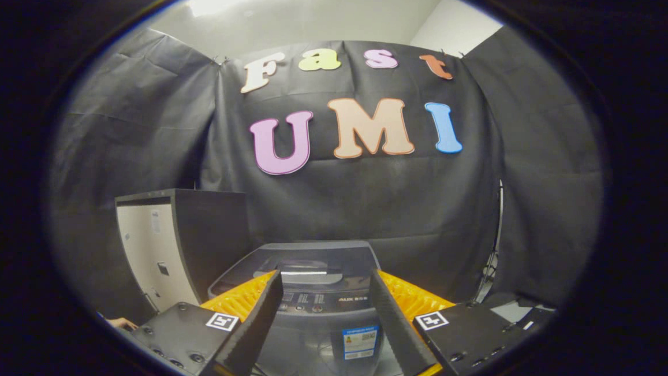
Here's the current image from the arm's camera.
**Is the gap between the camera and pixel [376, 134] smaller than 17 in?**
Nope

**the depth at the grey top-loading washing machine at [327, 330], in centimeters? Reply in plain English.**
The distance between the lens and the grey top-loading washing machine at [327, 330] is 22 cm.

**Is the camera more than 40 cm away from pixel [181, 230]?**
Nope

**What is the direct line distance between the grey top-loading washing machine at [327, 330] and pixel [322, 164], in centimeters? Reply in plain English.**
The 3D distance between the grey top-loading washing machine at [327, 330] and pixel [322, 164] comes to 65 cm.

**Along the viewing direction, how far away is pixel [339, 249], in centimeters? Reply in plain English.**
The z-distance from the camera to pixel [339, 249] is 52 cm.

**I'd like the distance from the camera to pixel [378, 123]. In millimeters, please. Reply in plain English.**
The estimated depth of pixel [378, 123] from the camera is 707 mm.

